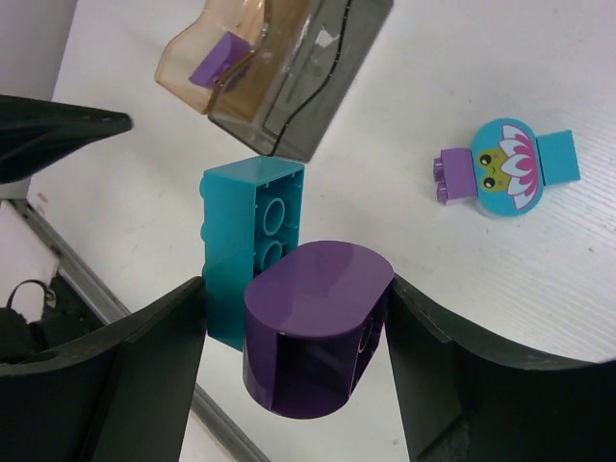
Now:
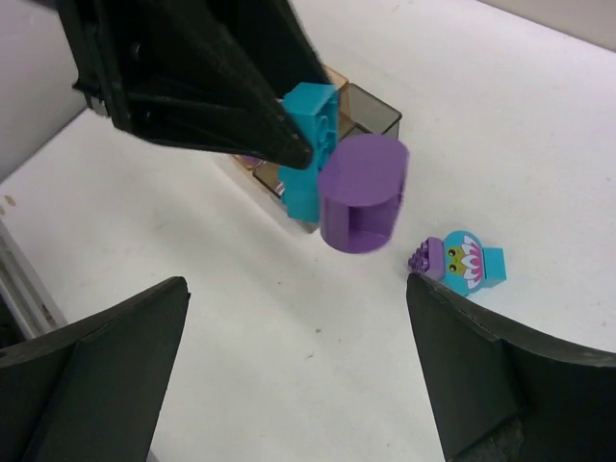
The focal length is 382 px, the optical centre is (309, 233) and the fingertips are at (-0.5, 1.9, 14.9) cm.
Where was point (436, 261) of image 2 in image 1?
[459, 182]
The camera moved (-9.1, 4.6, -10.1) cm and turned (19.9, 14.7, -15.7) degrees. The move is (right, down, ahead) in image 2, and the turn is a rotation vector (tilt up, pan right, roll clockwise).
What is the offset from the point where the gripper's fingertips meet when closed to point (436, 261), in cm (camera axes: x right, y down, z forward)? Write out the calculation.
Same point in image 1: (459, 182)
Lens distortion: small
Without the rotation = (459, 182) rotated by (-19.9, -14.7, 15.7) degrees = (347, 343)
Parallax in x = 347 - 436 = -89 px
Pixels from centre = 347 - 309 = 38 px
Depth = (focal length * move right - pixels from centre * move ahead) / parallax = (382 * (-9.1) - 38 * (-10.1)) / (-89) = (-3476.2 - (-383.8)) / (-89) = -3092.4 / (-89) = 34.7 cm
Right of the camera = (x - centre x) * depth / focal length = (436 - 309) * 34.7 / 382 = 11.5 cm
Down from the camera = (y - centre y) * depth / focal length = (261 - 233) * 34.7 / 382 = 2.5 cm
From the fingertips = (right, down, depth) - fingertips = (11.5, 2.5, 34.7) - (-0.5, 1.9, 14.9) = (12.0, 0.6, 19.8) cm
Between the fingers? no
